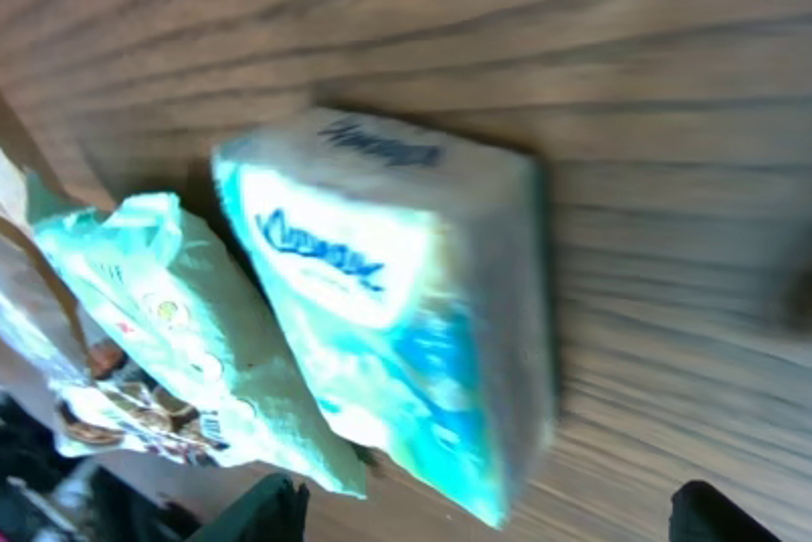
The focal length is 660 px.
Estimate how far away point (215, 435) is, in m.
0.248
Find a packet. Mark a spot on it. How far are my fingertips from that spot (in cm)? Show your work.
Where the fingertips would meet: pixel (503, 513), depth ≈ 9.5 cm
Packet: pixel (382, 211), depth ≈ 9.5 cm
Forward = object depth - fingertip depth = 9.5 - 9.5 = 0.0 cm
Right of the fingertips ≈ -1.8 cm
Down from the fingertips ≈ -4.4 cm
Distance = √(forward² + right² + down²) = √(0.0² + (-1.8)² + (-4.4)²) = 4.8 cm
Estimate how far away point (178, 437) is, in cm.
26.8
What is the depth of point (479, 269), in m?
0.099
